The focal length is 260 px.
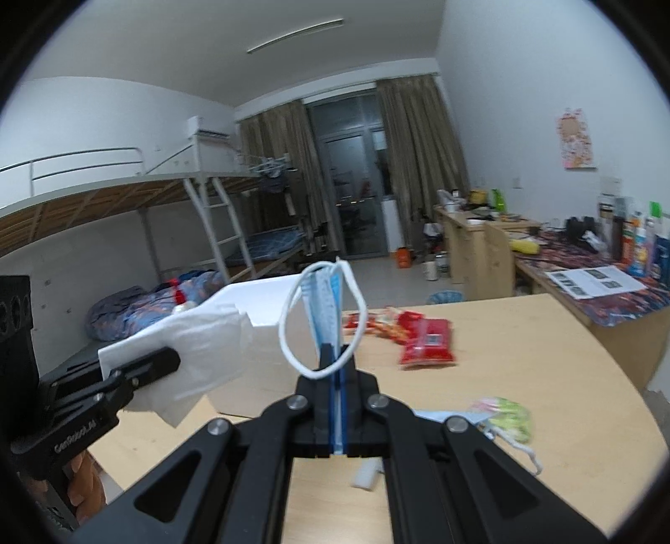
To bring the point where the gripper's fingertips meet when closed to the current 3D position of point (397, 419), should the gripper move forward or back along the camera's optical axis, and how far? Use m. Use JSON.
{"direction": "back", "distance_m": 0.061}

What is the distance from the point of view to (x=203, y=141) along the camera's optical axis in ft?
9.54

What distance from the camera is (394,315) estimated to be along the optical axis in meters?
0.51

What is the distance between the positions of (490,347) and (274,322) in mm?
361

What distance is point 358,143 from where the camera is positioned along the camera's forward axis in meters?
3.45

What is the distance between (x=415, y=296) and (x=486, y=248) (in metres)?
1.41

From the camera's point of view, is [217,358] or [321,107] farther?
[321,107]

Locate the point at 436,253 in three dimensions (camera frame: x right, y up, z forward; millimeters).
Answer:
(1169, 362, 2827)

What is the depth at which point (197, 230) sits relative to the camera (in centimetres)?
287.1

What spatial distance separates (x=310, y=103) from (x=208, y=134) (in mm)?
1623

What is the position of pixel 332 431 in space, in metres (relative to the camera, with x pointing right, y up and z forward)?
(-0.001, -0.048, 0.074)

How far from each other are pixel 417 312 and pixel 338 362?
1.637ft

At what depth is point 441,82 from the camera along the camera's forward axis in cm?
263.8

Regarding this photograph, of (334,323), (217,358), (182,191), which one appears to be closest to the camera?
(334,323)

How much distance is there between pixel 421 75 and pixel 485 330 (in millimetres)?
3987

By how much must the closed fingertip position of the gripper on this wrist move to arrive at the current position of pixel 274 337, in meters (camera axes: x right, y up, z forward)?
(-0.067, -0.021, 0.141)

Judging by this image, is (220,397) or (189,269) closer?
(220,397)

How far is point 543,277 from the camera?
57.2 cm

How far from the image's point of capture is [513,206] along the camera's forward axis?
1.73m

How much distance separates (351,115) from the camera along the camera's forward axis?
3308mm

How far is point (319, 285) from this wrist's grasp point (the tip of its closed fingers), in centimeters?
3.8

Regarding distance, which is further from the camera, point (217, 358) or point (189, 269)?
point (189, 269)

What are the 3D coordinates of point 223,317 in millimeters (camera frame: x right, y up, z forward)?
(-89, -26, 188)

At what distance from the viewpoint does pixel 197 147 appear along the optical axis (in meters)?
1.68

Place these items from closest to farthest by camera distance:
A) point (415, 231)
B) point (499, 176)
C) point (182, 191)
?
point (499, 176) < point (182, 191) < point (415, 231)

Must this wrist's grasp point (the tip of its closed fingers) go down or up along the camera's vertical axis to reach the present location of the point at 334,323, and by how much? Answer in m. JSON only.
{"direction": "up", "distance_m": 0.020}

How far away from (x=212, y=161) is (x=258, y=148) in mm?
850
